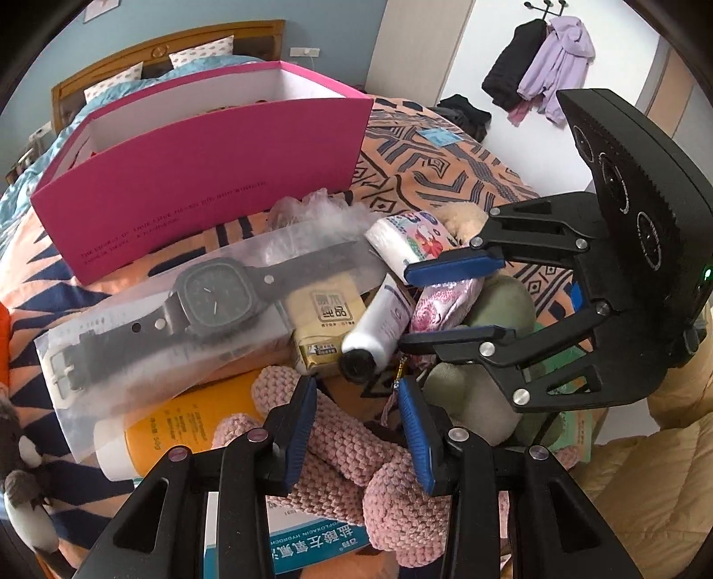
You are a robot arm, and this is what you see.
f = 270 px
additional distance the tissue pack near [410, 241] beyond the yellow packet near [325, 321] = 39 mm
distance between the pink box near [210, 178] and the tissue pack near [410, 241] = 164 mm
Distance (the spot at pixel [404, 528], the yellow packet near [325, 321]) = 115 mm
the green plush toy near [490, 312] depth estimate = 163 mm
